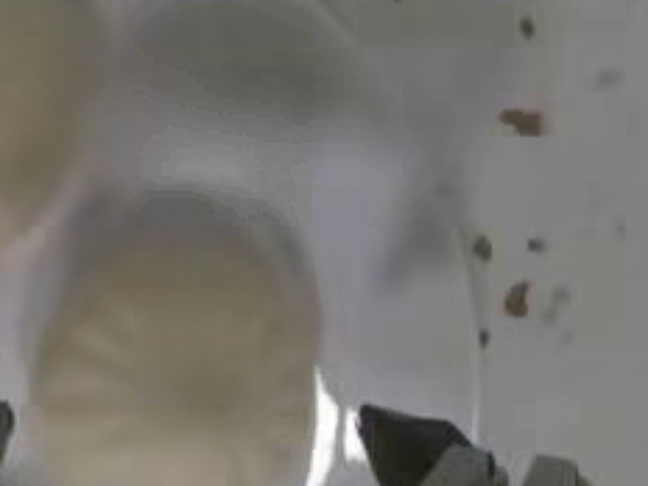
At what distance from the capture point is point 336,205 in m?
0.27

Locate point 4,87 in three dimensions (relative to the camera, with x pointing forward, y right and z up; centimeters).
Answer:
(21.7, -7.9, 3.9)

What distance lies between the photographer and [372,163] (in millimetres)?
264

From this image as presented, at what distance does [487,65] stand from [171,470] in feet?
0.52

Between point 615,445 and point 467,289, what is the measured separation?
0.09 m

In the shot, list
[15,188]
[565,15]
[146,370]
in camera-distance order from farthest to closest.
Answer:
[565,15] > [146,370] > [15,188]

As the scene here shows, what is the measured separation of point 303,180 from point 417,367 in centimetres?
6.4

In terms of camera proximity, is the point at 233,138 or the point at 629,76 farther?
the point at 629,76

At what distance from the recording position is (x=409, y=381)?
0.28 metres

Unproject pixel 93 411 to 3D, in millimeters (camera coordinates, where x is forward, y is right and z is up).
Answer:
(258, -66, -49)

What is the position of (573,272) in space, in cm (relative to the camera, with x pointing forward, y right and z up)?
(31.2, 7.7, -0.9)

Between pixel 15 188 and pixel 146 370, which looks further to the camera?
pixel 146 370

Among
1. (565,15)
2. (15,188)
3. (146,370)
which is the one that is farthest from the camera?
(565,15)

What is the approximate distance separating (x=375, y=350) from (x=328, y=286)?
23mm

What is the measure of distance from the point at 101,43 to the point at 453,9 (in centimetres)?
11.2

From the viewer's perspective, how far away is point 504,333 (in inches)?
12.08

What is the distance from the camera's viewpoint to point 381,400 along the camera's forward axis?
27.9 centimetres

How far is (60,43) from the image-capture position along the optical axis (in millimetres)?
236

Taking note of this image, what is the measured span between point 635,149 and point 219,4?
147mm

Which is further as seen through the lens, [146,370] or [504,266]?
[504,266]

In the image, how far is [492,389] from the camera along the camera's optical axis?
307 millimetres

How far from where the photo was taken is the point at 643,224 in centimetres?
31.8

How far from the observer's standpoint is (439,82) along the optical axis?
0.964 ft
